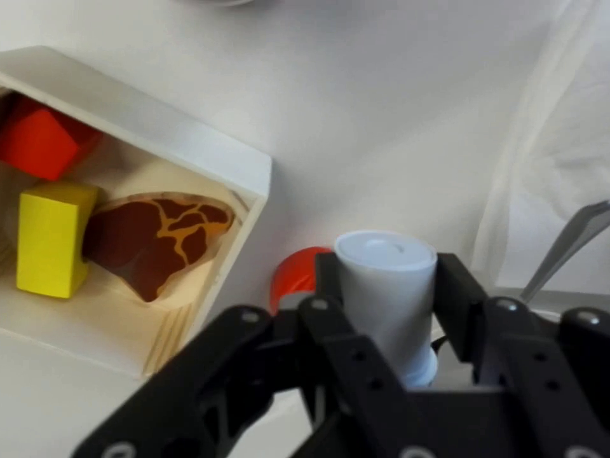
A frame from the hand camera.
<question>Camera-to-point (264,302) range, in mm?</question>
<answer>312</answer>
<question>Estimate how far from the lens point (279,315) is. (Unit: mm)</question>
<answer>129</answer>
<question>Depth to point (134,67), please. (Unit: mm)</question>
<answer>245</answer>
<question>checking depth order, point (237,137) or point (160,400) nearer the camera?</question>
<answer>point (160,400)</answer>
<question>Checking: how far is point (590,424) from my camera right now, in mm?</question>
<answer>76</answer>
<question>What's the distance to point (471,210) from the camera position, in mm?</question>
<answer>290</answer>
